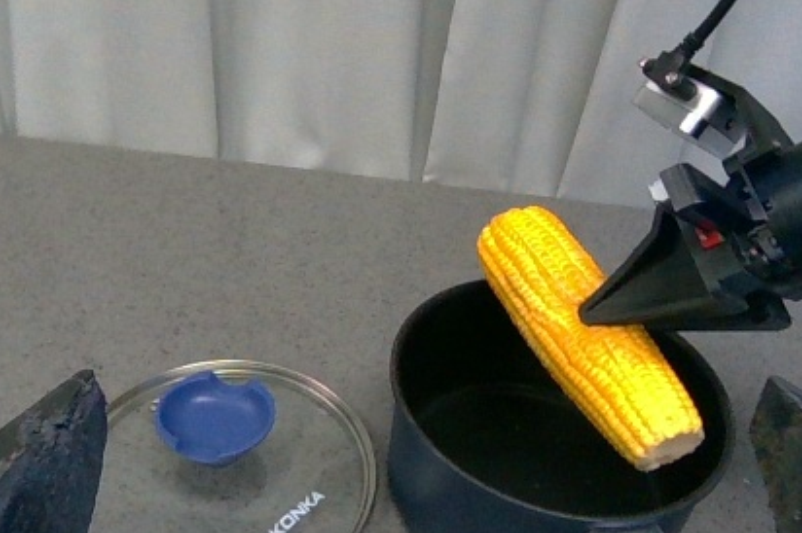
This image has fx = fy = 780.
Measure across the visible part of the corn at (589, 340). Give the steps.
Real size ~ 14.3 cm
Edges: (499, 216), (674, 457)
Size in pixels = sqrt((674 - 499)**2 + (457 - 216)**2) = 298 px
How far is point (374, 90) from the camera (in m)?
0.678
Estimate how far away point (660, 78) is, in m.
0.319
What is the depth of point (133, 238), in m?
0.625
